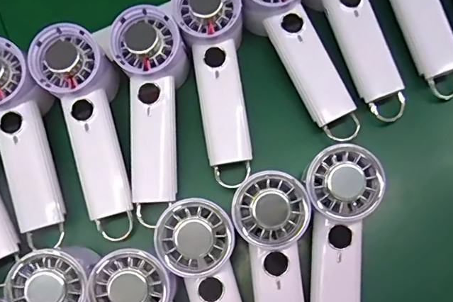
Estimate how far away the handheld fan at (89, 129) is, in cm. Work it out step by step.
Edge pixels: (45, 27), (129, 236)
True size ≈ 20.9 cm
Apparent size = √((129 − 45)² + (236 − 27)²) = 225 px
Focal length ≈ 400 px
Distance from the camera = focal length × true size / apparent size = 400 × 20.9 / 225 = 37.2 cm
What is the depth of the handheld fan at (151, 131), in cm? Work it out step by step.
Edge pixels: (120, 13), (152, 228)
True size ≈ 20.3 cm
Apparent size = √((152 − 120)² + (228 − 13)²) = 217 px
Distance from the camera = focal length × true size / apparent size = 400 × 20.3 / 217 = 37.4 cm
